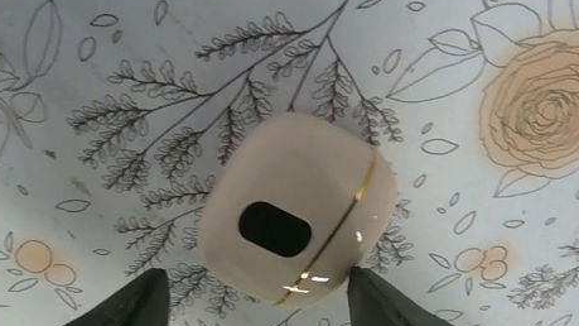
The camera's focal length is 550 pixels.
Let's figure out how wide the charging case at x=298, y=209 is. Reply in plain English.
Approximately 0.044 m.
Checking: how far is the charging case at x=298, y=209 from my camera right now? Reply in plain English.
Maybe 0.136 m.
